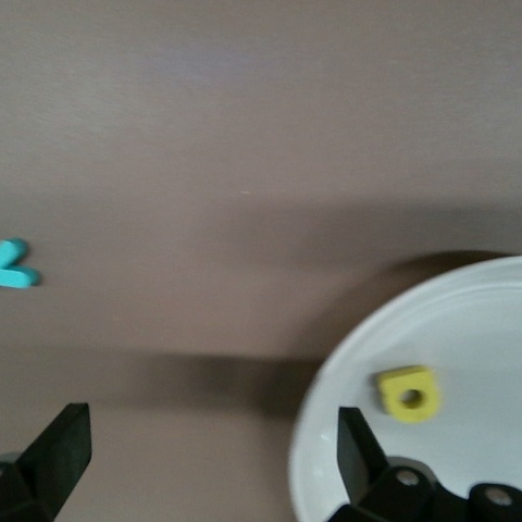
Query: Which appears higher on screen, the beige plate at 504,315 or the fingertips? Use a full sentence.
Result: In the photo, the beige plate at 504,315 appears higher than the fingertips.
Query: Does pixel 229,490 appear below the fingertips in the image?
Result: Yes.
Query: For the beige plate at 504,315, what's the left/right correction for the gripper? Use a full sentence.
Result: Lining my fingers up with the beige plate at 504,315 takes a sideways move of 12.8 cm right.
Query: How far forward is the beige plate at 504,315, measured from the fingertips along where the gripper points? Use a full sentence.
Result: Along the tool axis, the beige plate at 504,315 sits beyond the tool tip by 2.7 cm.
